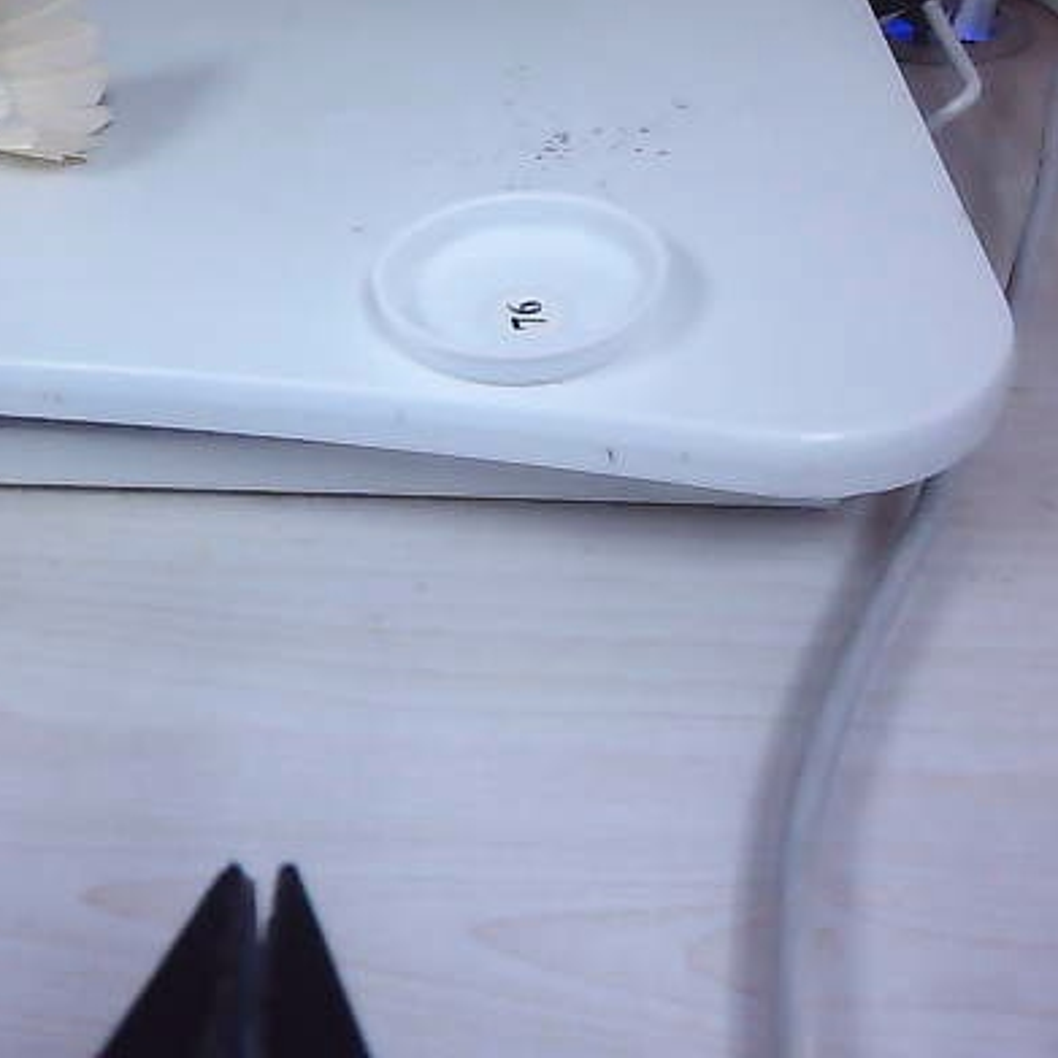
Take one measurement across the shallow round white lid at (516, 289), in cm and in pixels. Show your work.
Physical span: about 7.7 cm
Edge pixels: (369, 289), (694, 289)
Apparent span = 694 - 369 = 325 px
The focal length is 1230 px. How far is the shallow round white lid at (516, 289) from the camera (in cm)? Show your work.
Distance = focal length * physical span / apparent span = 1230 * 7.7 / 325 = 29.1 cm
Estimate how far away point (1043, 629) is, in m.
0.284
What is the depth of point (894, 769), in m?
0.260
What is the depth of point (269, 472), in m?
0.309
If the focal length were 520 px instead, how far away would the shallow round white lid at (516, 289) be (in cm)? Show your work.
Distance = focal length * physical span / apparent span = 520 * 7.7 / 325 = 12.3 cm
